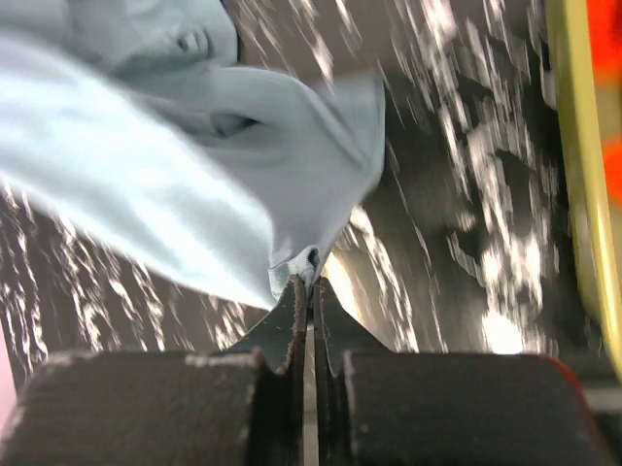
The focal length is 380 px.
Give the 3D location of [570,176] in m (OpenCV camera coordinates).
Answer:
(0.197, -0.047, 0.289)

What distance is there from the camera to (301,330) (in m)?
0.09

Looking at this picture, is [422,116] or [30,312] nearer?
[422,116]

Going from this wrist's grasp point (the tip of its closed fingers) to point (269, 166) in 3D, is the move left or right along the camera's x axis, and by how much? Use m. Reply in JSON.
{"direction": "left", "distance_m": 0.046}

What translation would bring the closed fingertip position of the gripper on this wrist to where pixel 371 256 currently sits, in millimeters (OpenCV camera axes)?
(64, 2, 266)

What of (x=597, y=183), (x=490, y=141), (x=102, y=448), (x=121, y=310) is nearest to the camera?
(x=102, y=448)

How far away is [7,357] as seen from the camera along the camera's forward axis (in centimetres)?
69.1

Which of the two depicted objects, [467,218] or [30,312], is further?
[30,312]

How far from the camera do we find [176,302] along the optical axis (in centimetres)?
52.6

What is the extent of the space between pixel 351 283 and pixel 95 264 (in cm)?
41.3

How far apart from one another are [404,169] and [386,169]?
0.02 metres

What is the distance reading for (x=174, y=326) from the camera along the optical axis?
530 millimetres

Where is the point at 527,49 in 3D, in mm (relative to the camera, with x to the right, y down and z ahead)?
(196, -173, 347)

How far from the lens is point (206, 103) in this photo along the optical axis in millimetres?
436

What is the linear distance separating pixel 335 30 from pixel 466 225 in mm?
255

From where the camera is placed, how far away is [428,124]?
385mm

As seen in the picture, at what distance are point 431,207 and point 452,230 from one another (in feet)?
0.10

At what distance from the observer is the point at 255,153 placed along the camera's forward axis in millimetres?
412

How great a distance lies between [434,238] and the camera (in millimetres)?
388

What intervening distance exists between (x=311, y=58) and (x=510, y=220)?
27.6 centimetres

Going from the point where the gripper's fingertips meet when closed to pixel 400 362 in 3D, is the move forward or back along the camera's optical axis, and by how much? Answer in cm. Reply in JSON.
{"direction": "back", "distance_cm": 11.6}

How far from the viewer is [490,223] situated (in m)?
0.37

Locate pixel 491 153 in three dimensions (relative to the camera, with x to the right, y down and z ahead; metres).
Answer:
(0.169, -0.080, 0.363)

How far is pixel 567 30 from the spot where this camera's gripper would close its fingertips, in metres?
0.19

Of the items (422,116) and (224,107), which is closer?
(422,116)

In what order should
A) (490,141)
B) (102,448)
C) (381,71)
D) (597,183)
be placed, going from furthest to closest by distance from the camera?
(381,71) > (490,141) > (597,183) > (102,448)

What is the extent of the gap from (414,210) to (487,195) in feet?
0.23
